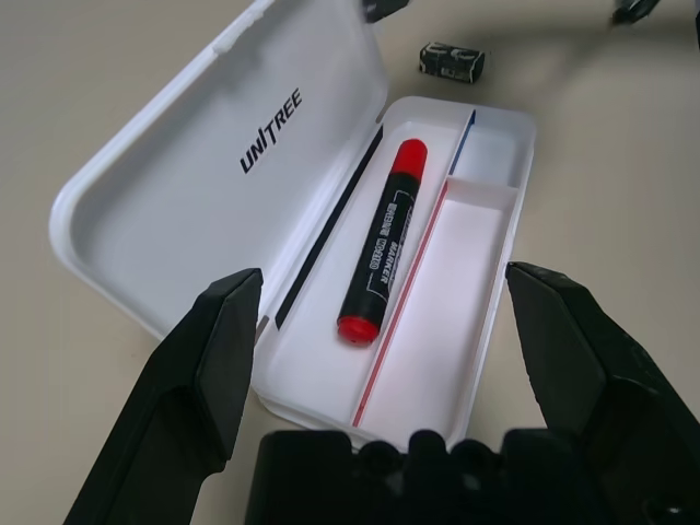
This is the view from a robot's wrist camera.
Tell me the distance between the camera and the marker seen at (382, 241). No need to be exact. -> 20cm
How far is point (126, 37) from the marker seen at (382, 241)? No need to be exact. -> 33cm
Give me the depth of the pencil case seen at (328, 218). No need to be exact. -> 21cm
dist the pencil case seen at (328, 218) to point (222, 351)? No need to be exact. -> 13cm
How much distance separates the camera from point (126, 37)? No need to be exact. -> 37cm
